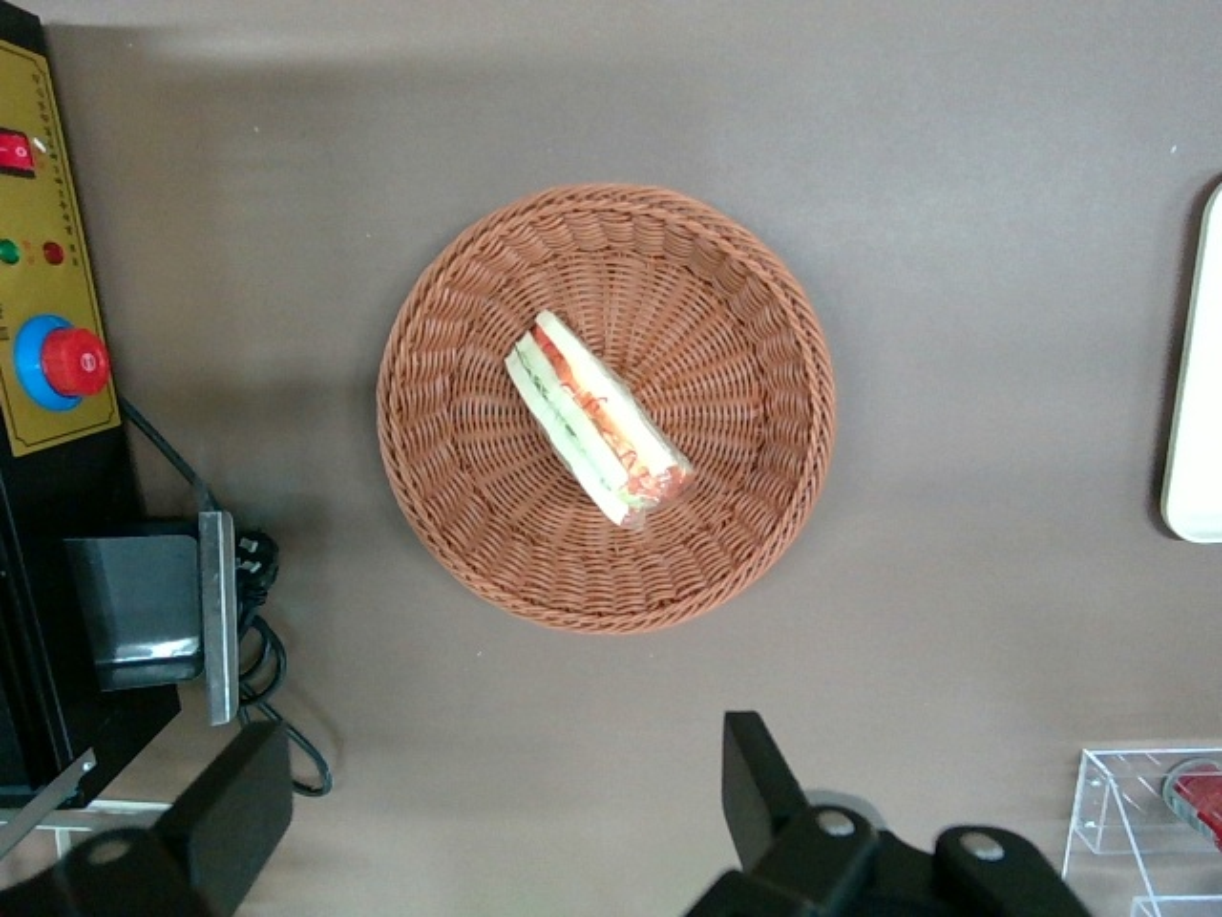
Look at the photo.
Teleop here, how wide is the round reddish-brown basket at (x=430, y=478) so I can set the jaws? 29.4 centimetres
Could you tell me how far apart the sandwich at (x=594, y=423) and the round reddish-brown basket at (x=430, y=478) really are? 14.2 centimetres
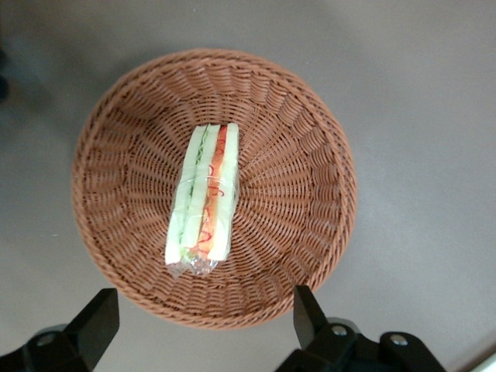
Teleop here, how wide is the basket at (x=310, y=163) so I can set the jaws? 29.1 centimetres
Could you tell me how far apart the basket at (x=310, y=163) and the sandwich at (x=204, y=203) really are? 13.9 centimetres
